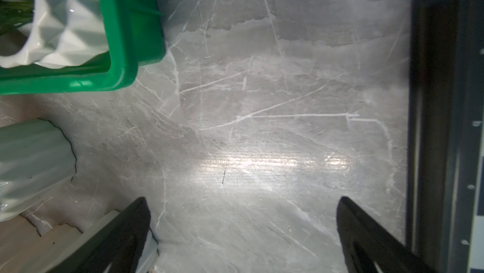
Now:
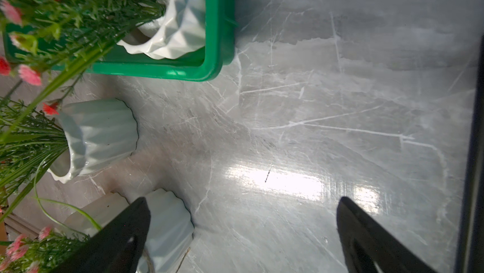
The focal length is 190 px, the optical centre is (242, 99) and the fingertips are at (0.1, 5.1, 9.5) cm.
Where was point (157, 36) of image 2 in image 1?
[32, 41]
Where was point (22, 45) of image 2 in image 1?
out of view
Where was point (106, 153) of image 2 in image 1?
[30, 188]
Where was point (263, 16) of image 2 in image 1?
[190, 0]
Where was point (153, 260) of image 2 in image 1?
out of view
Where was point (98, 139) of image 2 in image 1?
[13, 174]
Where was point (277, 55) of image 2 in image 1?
[212, 44]
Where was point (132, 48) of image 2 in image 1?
[5, 60]
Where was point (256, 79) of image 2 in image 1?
[195, 74]
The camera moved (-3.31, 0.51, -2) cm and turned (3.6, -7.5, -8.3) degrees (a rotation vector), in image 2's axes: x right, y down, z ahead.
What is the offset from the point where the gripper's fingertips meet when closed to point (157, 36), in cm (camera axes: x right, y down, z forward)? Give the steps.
In image 1: (32, 41)
Lens distortion: small
With the camera's turn undone = (32, 41) rotated by (-3.6, 7.5, 8.3) degrees = (92, 36)
Shift in x = 92 − 157 = -65 px
Pixels from centre = 92 − 242 = -150 px
Depth = (focal length × move right − pixels from centre × move ahead) ÷ shift = (190 × (-3.31) − (-150) × (-2)) ÷ (-65) = (-628.9 − 300) ÷ (-65) = -928.9 ÷ (-65) = 14.3 cm
Right of the camera ≈ -6.4 cm
Down from the camera ≈ -4.4 cm
Offset = (right, down, depth) − fingertips = (-6.4, -4.4, 14.3) − (0.1, 5.1, 9.5) = (-6.5, -9.5, 4.8) cm
Between the fingers? no
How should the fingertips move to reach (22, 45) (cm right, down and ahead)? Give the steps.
In image 1: out of view, so can't triangulate
Estimated depth ≈ 8.8 cm
Right of the camera ≈ -10.2 cm
Down from the camera ≈ -2.3 cm
Offset = (right, down, depth) − fingertips = (-10.2, -2.3, 8.8) − (0.1, 5.1, 9.5) = (-10.3, -7.4, -0.7) cm
Between the fingers? no
